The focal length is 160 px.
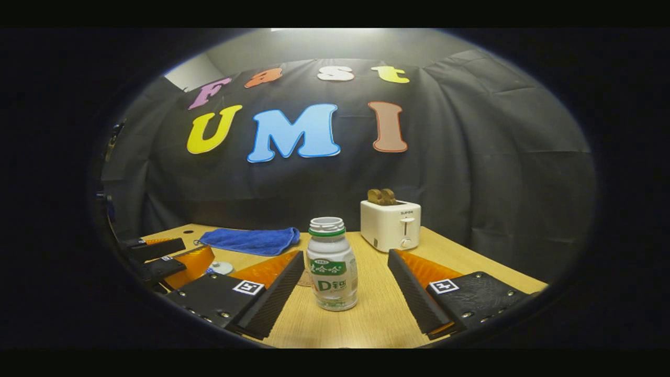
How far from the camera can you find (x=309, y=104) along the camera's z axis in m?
0.505

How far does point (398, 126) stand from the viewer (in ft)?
1.729

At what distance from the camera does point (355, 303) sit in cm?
19.1

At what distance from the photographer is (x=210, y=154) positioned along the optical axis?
53.1 centimetres

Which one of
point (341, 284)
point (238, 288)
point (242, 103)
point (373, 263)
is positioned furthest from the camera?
point (242, 103)

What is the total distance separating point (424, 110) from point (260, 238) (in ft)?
2.934

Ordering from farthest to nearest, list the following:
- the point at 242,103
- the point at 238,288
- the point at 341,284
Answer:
the point at 242,103 → the point at 341,284 → the point at 238,288

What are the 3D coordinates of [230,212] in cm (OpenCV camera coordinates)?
(-46.8, 5.9, 58.1)

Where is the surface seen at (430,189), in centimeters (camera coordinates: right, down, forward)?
(38.8, -5.5, 56.2)

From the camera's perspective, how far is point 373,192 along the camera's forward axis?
1.534 feet

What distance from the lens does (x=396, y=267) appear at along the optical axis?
0.116 metres

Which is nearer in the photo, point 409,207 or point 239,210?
point 409,207

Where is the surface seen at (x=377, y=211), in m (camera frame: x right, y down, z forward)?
(0.106, 0.029, 0.392)

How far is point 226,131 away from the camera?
0.514 meters

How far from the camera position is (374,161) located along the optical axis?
0.552 metres

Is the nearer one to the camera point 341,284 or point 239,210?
point 341,284

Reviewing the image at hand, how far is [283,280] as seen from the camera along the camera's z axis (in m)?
0.092

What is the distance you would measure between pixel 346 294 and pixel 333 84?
31.07 inches

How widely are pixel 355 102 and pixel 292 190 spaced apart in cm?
47.3

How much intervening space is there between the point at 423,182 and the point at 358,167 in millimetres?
278

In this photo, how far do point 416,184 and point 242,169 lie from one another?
2.303ft

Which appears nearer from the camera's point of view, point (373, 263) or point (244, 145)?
point (373, 263)
